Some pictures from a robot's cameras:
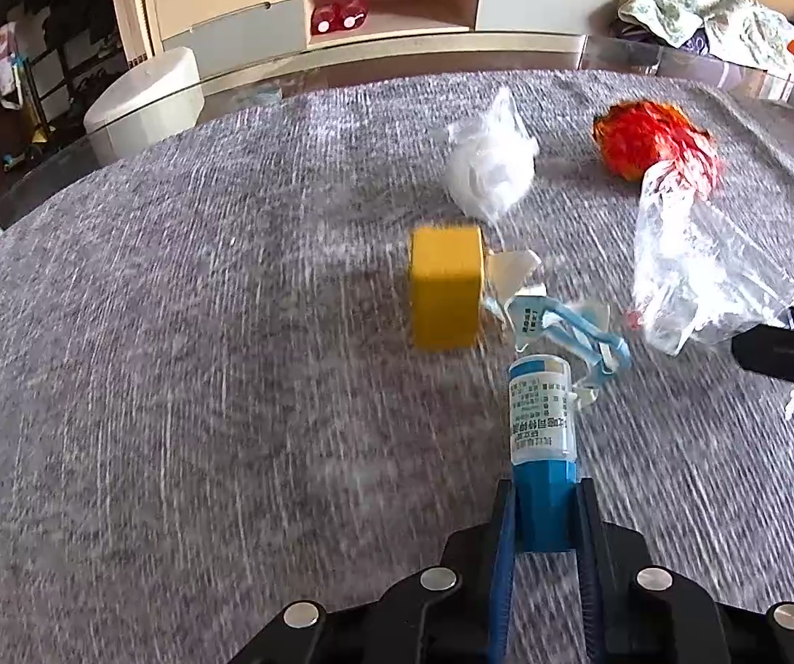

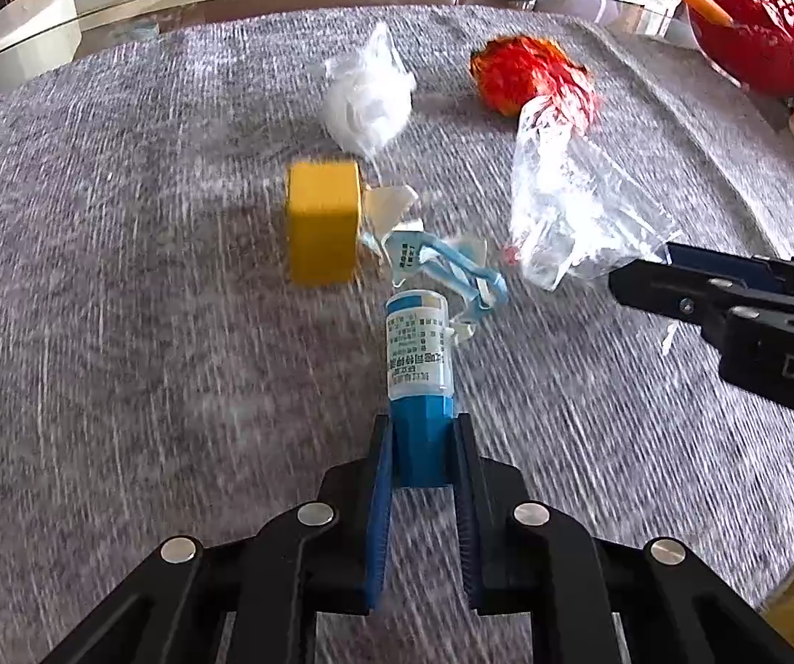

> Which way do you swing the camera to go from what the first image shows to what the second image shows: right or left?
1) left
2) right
2) right
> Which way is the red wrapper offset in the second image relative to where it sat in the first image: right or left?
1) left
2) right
1) left
